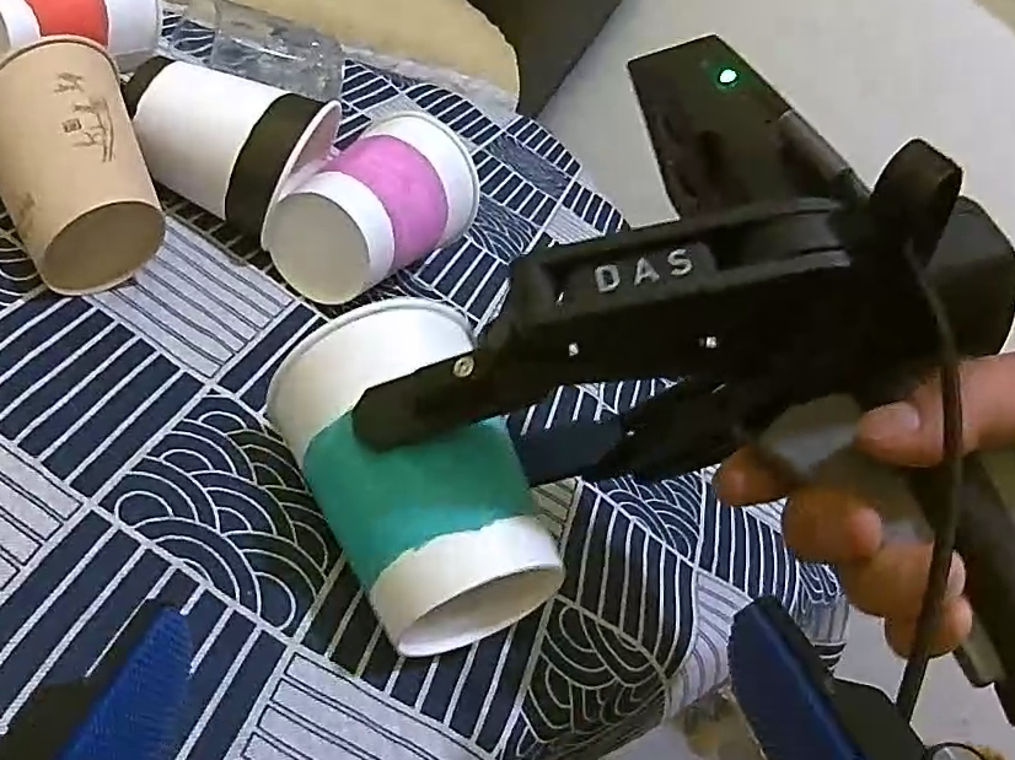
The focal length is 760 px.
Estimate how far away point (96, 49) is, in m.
0.26
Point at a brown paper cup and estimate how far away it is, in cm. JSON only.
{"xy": [54, 141], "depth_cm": 22.7}
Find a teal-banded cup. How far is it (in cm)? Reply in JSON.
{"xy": [450, 551], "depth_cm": 20.0}
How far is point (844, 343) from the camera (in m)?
0.16
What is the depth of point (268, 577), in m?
0.23
